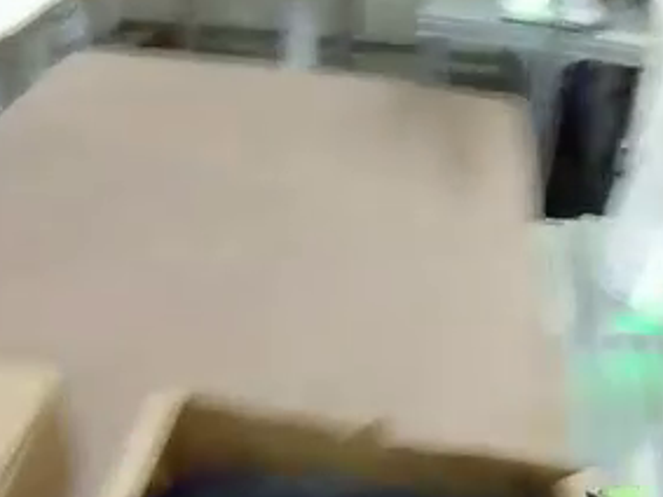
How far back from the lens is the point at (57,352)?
0.588 m

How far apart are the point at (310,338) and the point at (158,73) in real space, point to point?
0.529 m

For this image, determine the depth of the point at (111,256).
0.698 m

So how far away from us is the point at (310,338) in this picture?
0.629 m

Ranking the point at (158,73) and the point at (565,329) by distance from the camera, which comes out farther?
the point at (158,73)

